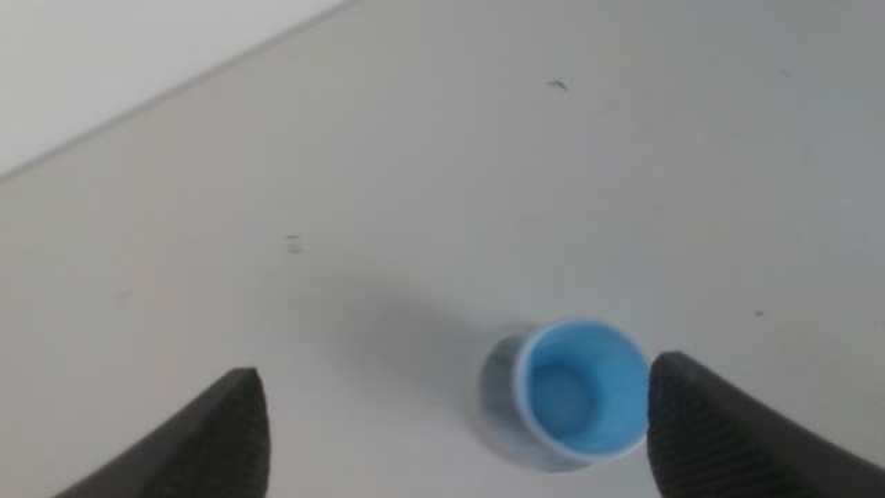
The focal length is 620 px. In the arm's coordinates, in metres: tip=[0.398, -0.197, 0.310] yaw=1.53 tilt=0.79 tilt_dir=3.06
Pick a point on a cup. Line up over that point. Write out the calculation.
Cup: pixel (585, 394)
Where the gripper would land: (448, 484)
Error right in the picture ≈ 0.085 m
Error up in the picture ≈ 0.046 m
Picture right, in the arm's axes = (cos(yaw), sin(yaw)) = (cos(1.53), sin(1.53)) = (0.041, 0.999)
Picture up, in the arm's axes = (-sin(yaw), cos(yaw)) = (-0.999, 0.041)
Move = error right × picture right + error up × picture up = 0.085 × (0.041, 0.999) + 0.046 × (-0.999, 0.041) = (-0.042, 0.087) m
Target = tip + move = (0.398, -0.197) + (-0.042, 0.087) = (0.356, -0.110) m
Length of the move = √((-0.042)² + 0.087²) = 0.097 m
Lined up before moving (within 0.02 m)? 0.097 ≥ 0.02, so no
